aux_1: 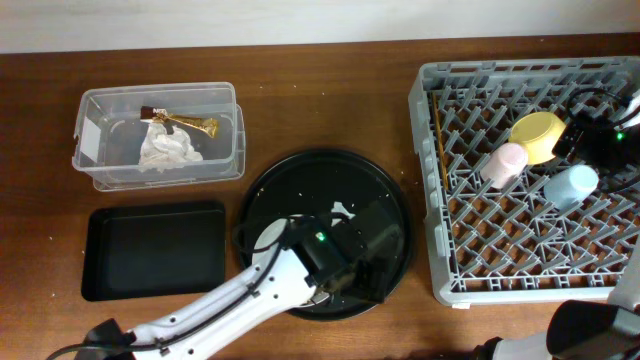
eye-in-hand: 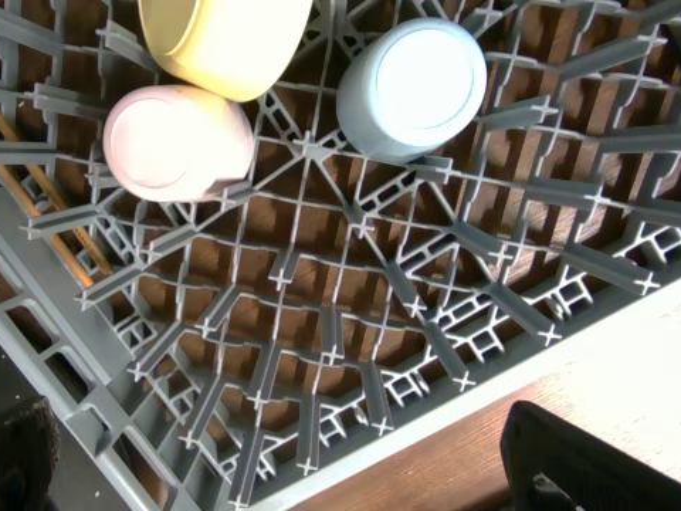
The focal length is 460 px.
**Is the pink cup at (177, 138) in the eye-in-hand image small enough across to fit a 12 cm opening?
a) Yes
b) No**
a

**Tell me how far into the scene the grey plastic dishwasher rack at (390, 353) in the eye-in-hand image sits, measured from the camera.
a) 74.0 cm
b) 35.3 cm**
b

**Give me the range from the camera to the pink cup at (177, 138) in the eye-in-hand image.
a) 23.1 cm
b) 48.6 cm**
a

